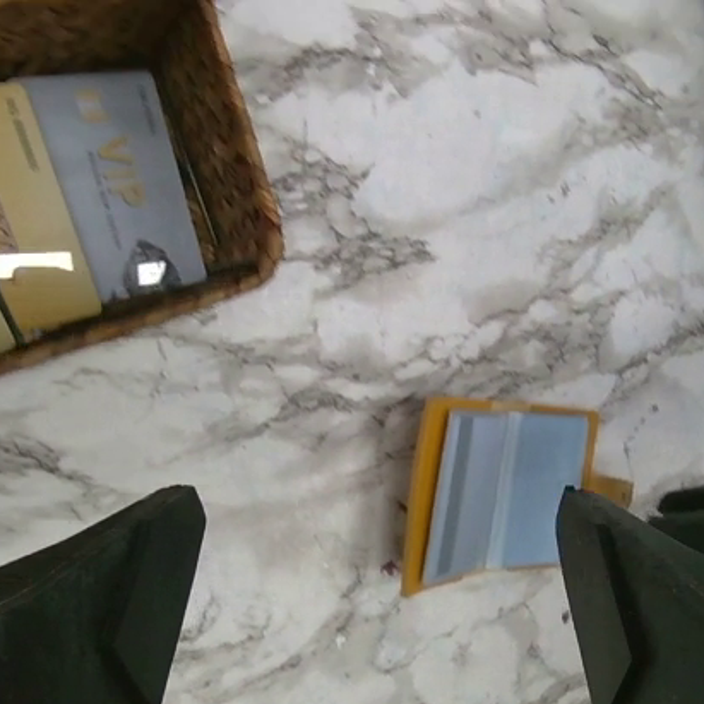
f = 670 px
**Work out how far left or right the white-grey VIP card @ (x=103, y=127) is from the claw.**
11.4 cm left

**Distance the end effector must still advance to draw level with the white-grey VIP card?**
~17.6 cm

